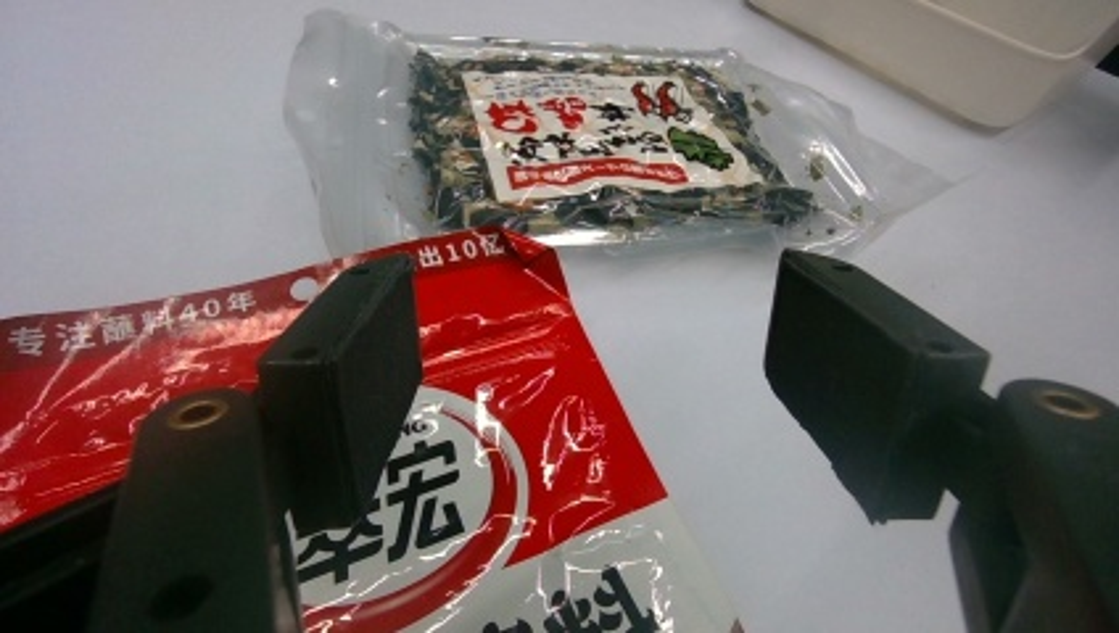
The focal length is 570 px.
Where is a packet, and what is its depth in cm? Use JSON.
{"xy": [576, 143], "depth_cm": 25.4}
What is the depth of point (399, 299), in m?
0.099
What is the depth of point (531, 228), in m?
0.215
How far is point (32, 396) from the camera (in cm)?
13.8
